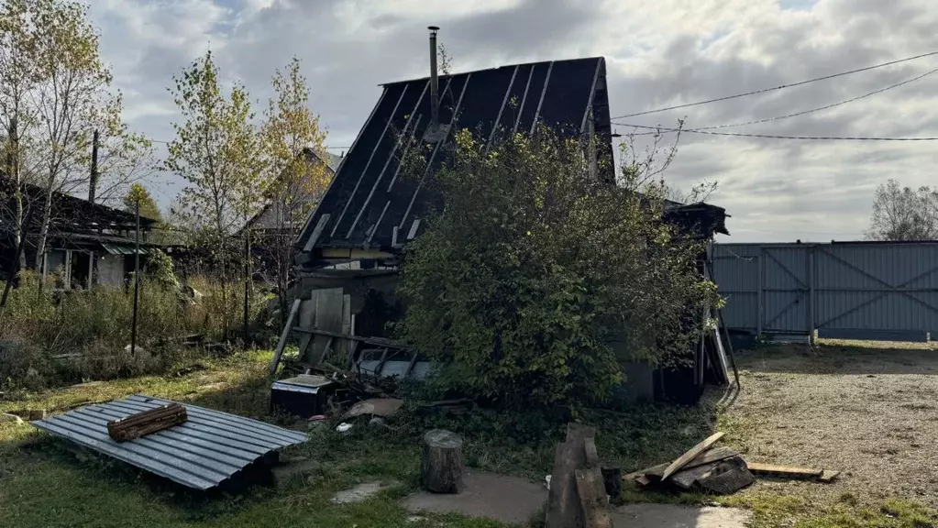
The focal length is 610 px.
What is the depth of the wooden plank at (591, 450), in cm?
486.7
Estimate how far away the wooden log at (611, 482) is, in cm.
521.1
